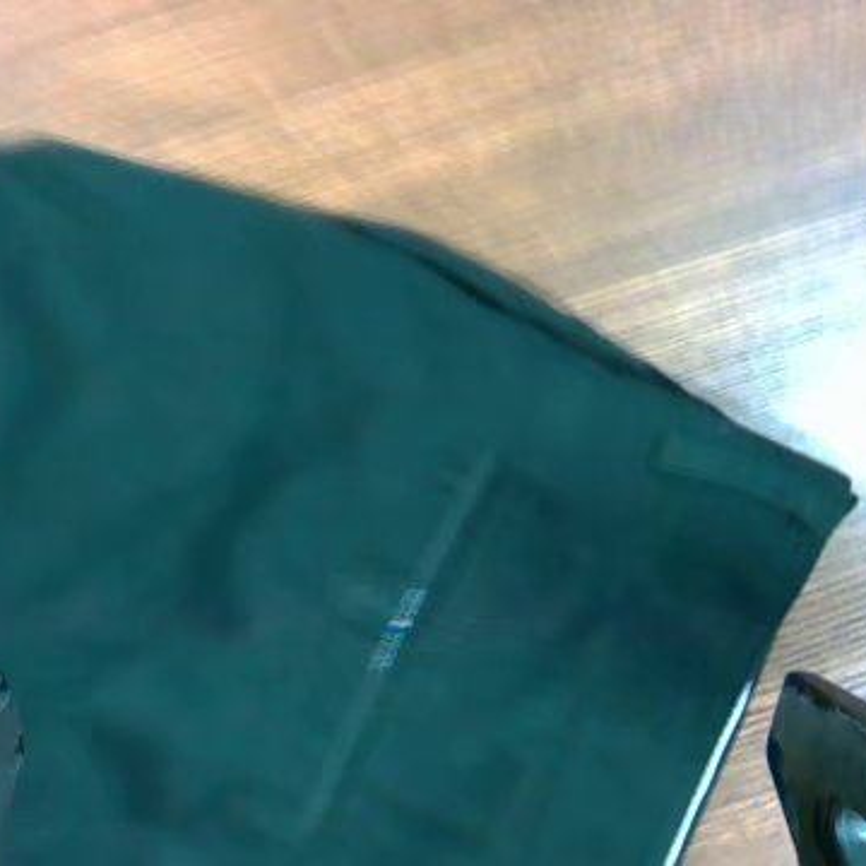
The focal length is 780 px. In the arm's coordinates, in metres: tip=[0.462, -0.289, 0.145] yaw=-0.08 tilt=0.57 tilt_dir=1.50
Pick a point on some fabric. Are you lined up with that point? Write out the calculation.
Fabric: at (114, 431)
Spot straight below the gripper: (400, 601)
Offset right in the image ≈ -0.088 m
Offset up in the image ≈ 0.050 m
Image right, in the arm's axes = (cos(yaw), sin(yaw)) = (cos(-0.08), sin(-0.08)) = (0.997, -0.080)
Image up, in the arm's axes = (-sin(yaw), cos(yaw)) = (0.080, 0.997)
Move = offset right · image right + offset up · image up = -0.088 · (0.997, -0.080) + 0.050 · (0.080, 0.997) = (-0.084, 0.057) m
Target = tip + move = (0.462, -0.289) + (-0.084, 0.057) = (0.378, -0.232) m
Length of the move = √((-0.084)² + 0.057²) = 0.102 m
Lined up (within 0.02 m)? 0.102 ≥ 0.02, so no
